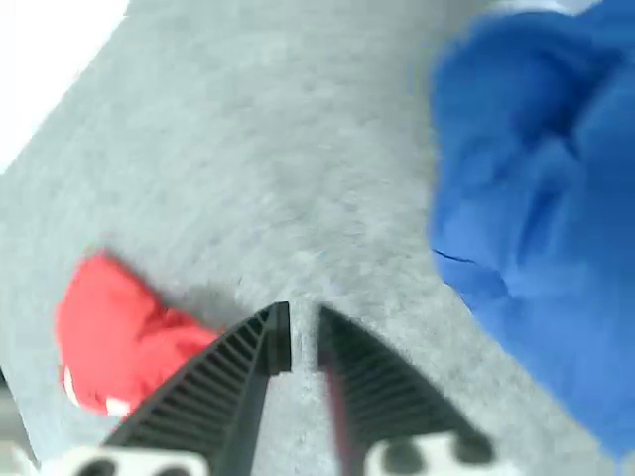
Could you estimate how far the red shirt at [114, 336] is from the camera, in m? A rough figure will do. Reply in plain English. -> The depth of the red shirt at [114, 336] is 0.35 metres.
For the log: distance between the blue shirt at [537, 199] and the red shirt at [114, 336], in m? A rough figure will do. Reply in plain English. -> The real-world distance between the blue shirt at [537, 199] and the red shirt at [114, 336] is approximately 0.31 metres.
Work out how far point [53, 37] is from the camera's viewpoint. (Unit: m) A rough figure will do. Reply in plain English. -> The camera is separated from point [53, 37] by 0.34 metres.
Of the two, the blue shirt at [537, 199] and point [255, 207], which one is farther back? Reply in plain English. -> From the camera's viewpoint, the farther of the blue shirt at [537, 199] and point [255, 207] is point [255, 207].
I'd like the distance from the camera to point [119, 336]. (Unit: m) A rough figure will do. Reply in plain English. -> The camera sees point [119, 336] at a depth of 0.35 metres.
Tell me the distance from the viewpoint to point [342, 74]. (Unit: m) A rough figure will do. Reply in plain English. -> Measured from the camera, point [342, 74] is 0.29 metres away.
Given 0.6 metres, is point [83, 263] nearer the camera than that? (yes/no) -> Yes
